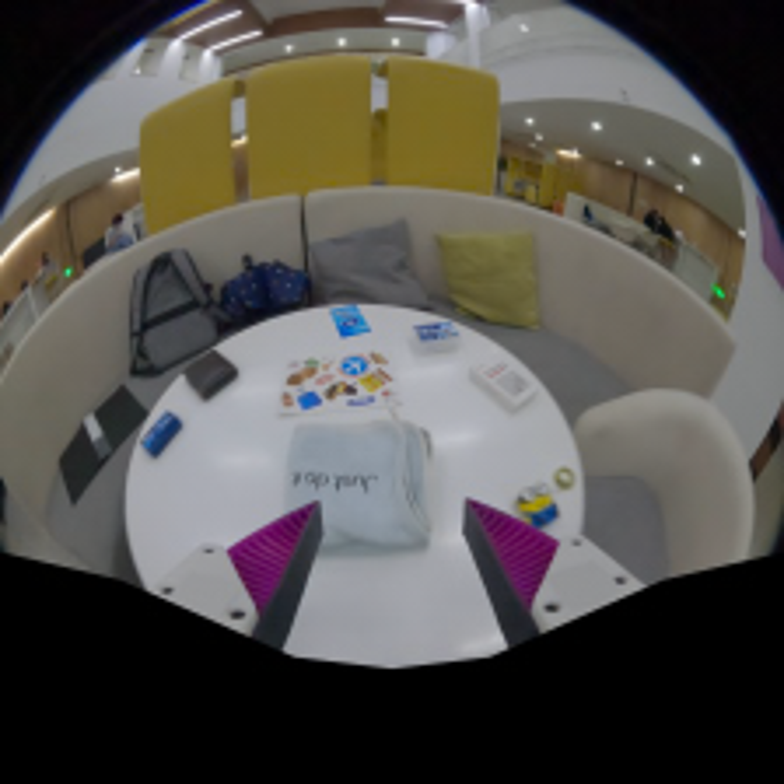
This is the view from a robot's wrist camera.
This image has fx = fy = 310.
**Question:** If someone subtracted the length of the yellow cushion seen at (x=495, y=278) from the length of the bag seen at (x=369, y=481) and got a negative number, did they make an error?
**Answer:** no

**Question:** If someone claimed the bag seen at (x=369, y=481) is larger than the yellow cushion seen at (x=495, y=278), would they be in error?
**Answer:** yes

